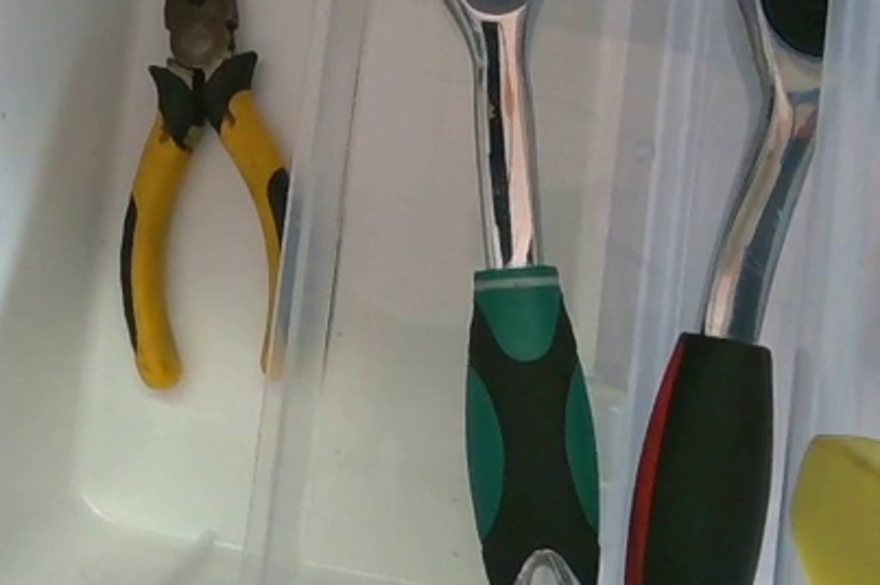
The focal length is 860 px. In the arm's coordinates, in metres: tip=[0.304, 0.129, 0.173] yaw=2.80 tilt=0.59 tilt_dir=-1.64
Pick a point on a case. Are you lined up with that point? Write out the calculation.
Case: pixel (75, 520)
Spot straight below the gripper: (462, 341)
Gap right in the picture ≈ -0.119 m
Gap up in the picture ≈ -0.057 m
Picture right, in the arm's axes = (cos(yaw), sin(yaw)) = (cos(2.80), sin(2.80)) = (-0.942, 0.335)
Picture up, in the arm's axes = (-sin(yaw), cos(yaw)) = (-0.335, -0.942)
Move = gap right · picture right + gap up · picture up = -0.119 · (-0.942, 0.335) + (-0.057) · (-0.335, -0.942) = (0.131, 0.014) m
Target = tip + move = (0.304, 0.129) + (0.131, 0.014) = (0.435, 0.143) m
Length of the move = √(0.131² + 0.014²) = 0.132 m
Lined up (within 0.02 m)? 0.132 ≥ 0.02, so no
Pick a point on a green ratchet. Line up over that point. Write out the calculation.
Green ratchet: pixel (512, 306)
Spot straight below the gripper: (462, 341)
Gap right in the picture ≈ 0.015 m
Gap up in the picture ≈ 0.016 m
Picture right, in the arm's axes = (cos(yaw), sin(yaw)) = (cos(2.80), sin(2.80)) = (-0.942, 0.335)
Picture up, in the arm's axes = (-sin(yaw), cos(yaw)) = (-0.335, -0.942)
Move = gap right · picture right + gap up · picture up = 0.015 · (-0.942, 0.335) + 0.016 · (-0.335, -0.942) = (-0.019, -0.010) m
Target = tip + move = (0.304, 0.129) + (-0.019, -0.010) = (0.285, 0.119) m
Length of the move = √((-0.019)² + (-0.010)²) = 0.021 m
Lined up before the move (within 0.02 m)? 0.021 ≥ 0.02, so no
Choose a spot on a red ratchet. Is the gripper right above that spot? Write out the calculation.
Red ratchet: pixel (732, 369)
Spot straight below the gripper: (462, 341)
Gap right in the picture ≈ 0.054 m
Gap up in the picture ≈ 0.004 m
Picture right, in the arm's axes = (cos(yaw), sin(yaw)) = (cos(2.80), sin(2.80)) = (-0.942, 0.335)
Picture up, in the arm's axes = (-sin(yaw), cos(yaw)) = (-0.335, -0.942)
Move = gap right · picture right + gap up · picture up = 0.054 · (-0.942, 0.335) + 0.004 · (-0.335, -0.942) = (-0.052, 0.014) m
Target = tip + move = (0.304, 0.129) + (-0.052, 0.014) = (0.252, 0.143) m
Length of the move = √((-0.052)² + 0.014²) = 0.054 m
Lined up (within 0.02 m)? 0.054 ≥ 0.02, so no
